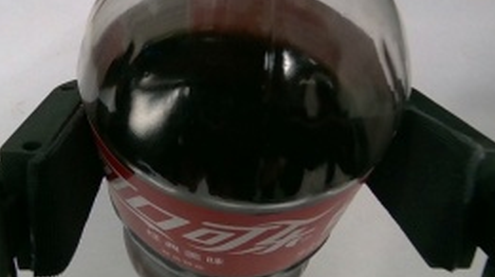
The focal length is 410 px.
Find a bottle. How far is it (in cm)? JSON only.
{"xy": [243, 61], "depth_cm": 6.9}
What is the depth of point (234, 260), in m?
0.09
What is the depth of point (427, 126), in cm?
8.6
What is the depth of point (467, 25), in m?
0.31
